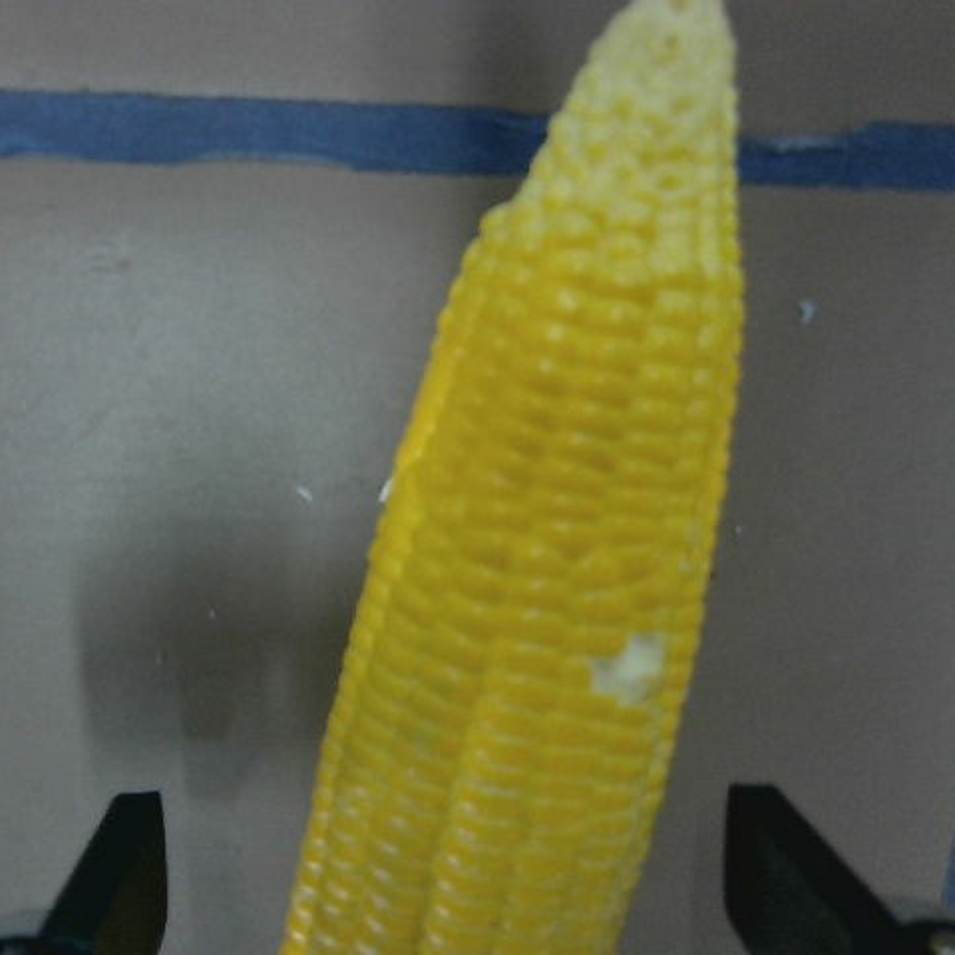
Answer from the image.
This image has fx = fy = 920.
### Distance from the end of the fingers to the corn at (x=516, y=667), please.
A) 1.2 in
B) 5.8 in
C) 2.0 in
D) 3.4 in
C

